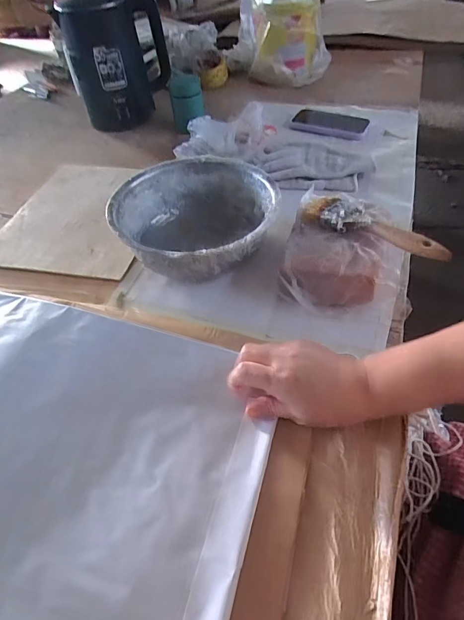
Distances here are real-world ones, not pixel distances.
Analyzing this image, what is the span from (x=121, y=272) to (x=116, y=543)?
0.330 meters

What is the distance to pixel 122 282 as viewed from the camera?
520 mm

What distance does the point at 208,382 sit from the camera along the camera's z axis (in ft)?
1.284

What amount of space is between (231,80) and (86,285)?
30.14 inches

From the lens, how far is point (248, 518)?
309 mm

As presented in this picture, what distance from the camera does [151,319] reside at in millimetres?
465

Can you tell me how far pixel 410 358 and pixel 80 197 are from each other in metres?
0.574

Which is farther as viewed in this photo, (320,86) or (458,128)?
(458,128)

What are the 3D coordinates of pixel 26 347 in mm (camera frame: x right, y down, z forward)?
(-217, 39, 407)

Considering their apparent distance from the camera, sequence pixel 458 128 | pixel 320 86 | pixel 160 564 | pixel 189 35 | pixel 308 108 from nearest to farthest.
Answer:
pixel 160 564, pixel 308 108, pixel 320 86, pixel 189 35, pixel 458 128

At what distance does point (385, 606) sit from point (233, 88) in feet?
3.569

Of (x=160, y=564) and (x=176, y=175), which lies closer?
(x=160, y=564)

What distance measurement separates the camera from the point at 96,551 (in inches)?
11.74

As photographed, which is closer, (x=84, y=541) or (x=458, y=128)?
(x=84, y=541)

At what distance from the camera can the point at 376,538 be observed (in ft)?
0.983

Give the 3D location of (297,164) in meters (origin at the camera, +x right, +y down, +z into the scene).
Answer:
(0.110, -0.245, 0.652)

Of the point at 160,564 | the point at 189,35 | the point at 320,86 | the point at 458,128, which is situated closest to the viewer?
the point at 160,564

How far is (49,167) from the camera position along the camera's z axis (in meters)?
0.764

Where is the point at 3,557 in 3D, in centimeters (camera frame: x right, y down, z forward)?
(-17.4, 18.8, 29.5)

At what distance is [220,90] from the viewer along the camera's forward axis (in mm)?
1015

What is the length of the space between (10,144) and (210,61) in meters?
0.549

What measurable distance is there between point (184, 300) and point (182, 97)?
1.719ft

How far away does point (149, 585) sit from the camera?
0.926ft
